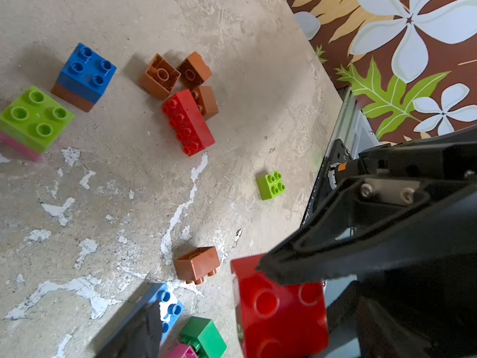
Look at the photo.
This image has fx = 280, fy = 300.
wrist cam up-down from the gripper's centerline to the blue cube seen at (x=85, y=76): up 1.8 in
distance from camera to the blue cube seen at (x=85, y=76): 8.8 in
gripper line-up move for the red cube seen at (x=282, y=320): right 0.3 in, down 0.0 in
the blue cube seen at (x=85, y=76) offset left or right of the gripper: left 5.6 in
